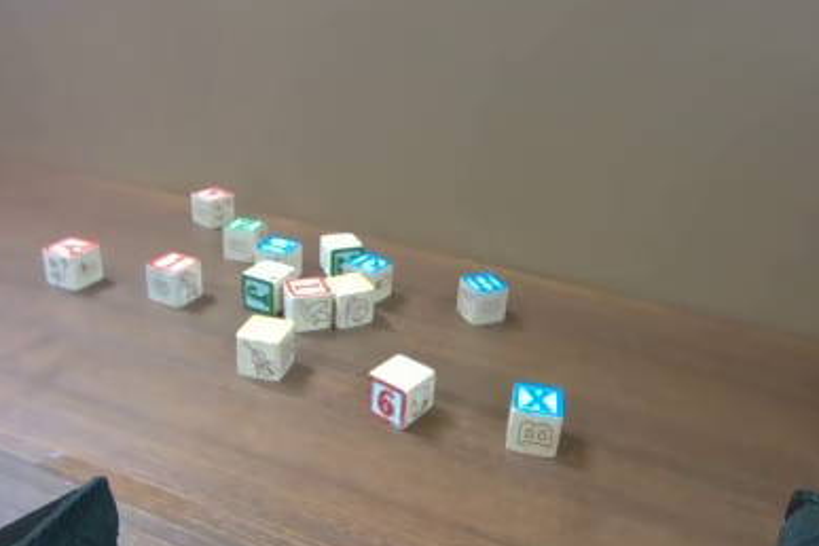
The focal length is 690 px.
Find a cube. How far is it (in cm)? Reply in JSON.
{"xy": [401, 377], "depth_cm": 41.4}
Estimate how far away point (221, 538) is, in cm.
32.7
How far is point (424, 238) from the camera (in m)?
0.68
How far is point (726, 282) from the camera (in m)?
0.59
